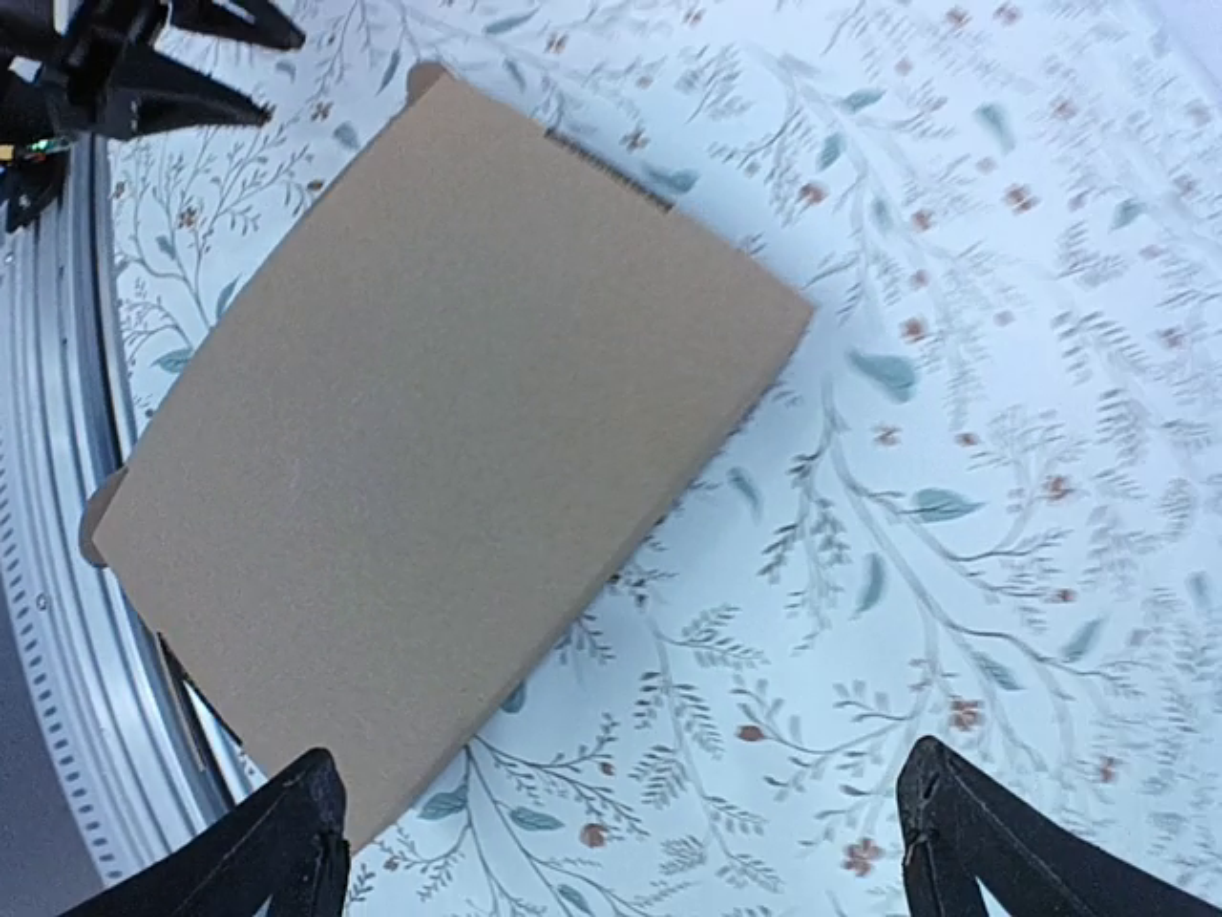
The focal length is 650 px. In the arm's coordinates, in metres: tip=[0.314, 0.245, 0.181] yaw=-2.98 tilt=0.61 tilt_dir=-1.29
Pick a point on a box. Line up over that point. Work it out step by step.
Box: at (438, 440)
Where the gripper would land: (654, 657)
Offset right in the picture ~ -0.067 m
Offset up in the picture ~ 0.079 m
Picture right, in the arm's axes = (cos(yaw), sin(yaw)) = (cos(-2.98), sin(-2.98)) = (-0.987, -0.161)
Picture up, in the arm's axes = (-sin(yaw), cos(yaw)) = (0.161, -0.987)
Move = offset right * picture right + offset up * picture up = -0.067 * (-0.987, -0.161) + 0.079 * (0.161, -0.987) = (0.079, -0.067) m
Goal = tip + move = (0.314, 0.245) + (0.079, -0.067) = (0.393, 0.178) m
Length of the move = sqrt(0.079**2 + (-0.067)**2) = 0.104 m
Lined up before the move (within 0.02 m)? 0.104 >= 0.02, so no
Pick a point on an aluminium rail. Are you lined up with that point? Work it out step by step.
Aluminium rail: at (56, 574)
Where the gripper would land: (654, 657)
Offset right in the picture ~ -0.360 m
Offset up in the picture ~ 0.022 m
Picture right, in the arm's axes = (cos(yaw), sin(yaw)) = (cos(-2.98), sin(-2.98)) = (-0.987, -0.161)
Picture up, in the arm's axes = (-sin(yaw), cos(yaw)) = (0.161, -0.987)
Move = offset right * picture right + offset up * picture up = -0.360 * (-0.987, -0.161) + 0.022 * (0.161, -0.987) = (0.359, 0.036) m
Goal = tip + move = (0.314, 0.245) + (0.359, 0.036) = (0.673, 0.281) m
Length of the move = sqrt(0.359**2 + 0.036**2) = 0.361 m
Lined up (within 0.02 m)? 0.361 >= 0.02, so no
